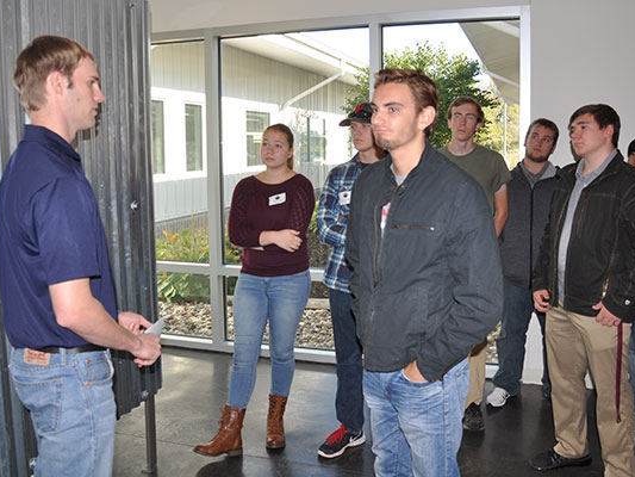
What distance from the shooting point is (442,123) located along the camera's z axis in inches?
207

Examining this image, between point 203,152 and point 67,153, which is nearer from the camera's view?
point 67,153

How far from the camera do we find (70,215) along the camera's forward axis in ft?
5.56

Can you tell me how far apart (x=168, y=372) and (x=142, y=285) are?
2.31 meters

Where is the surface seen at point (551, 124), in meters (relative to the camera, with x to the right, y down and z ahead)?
(1.67, -0.81, 4.32)

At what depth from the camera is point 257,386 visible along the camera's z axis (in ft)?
15.8

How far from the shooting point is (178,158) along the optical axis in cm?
596

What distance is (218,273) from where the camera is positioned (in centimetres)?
580

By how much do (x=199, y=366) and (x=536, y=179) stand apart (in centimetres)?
321

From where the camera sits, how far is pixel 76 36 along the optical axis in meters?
2.58

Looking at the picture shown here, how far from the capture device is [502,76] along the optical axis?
491 centimetres

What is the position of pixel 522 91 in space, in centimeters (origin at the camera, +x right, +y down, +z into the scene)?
(162, -116, 479)

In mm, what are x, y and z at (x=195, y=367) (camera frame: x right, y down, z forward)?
(-1063, 1131, 5349)

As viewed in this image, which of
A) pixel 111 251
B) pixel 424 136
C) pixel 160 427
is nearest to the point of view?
pixel 424 136

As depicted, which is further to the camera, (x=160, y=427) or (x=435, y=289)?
(x=160, y=427)

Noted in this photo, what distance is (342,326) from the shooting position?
11.5 ft

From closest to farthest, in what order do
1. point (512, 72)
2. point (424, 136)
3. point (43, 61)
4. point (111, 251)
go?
point (43, 61) → point (424, 136) → point (111, 251) → point (512, 72)

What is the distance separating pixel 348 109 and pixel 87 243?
13.3 feet

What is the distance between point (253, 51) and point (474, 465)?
13.1ft

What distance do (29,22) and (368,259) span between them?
1550mm

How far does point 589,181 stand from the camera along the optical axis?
10.3 feet

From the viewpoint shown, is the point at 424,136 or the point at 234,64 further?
the point at 234,64

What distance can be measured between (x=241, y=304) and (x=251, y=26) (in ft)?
9.72
